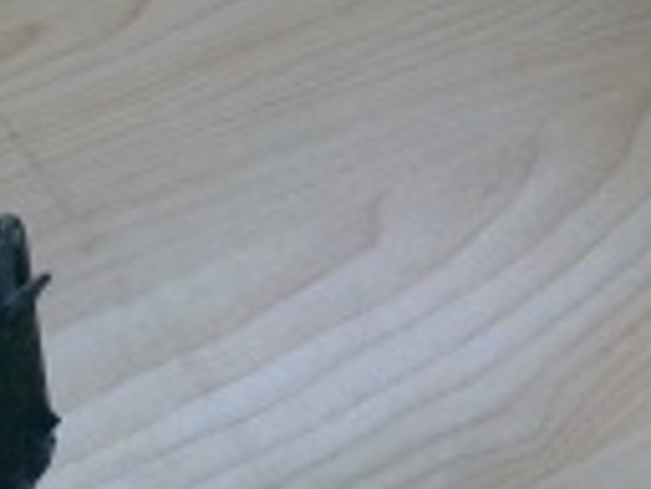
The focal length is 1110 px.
farther from camera (the spot at pixel 577,338 vs the spot at pixel 119,12)	the spot at pixel 119,12
farther from camera (the spot at pixel 83,333 vs the spot at pixel 317,114)	the spot at pixel 317,114
farther from camera (the spot at pixel 511,170 vs the spot at pixel 109,440)	the spot at pixel 511,170
the spot at pixel 109,277 distance to camera	25.9 cm
Euclidean distance the spot at pixel 577,338 to the spot at pixel 317,114	9.3 cm
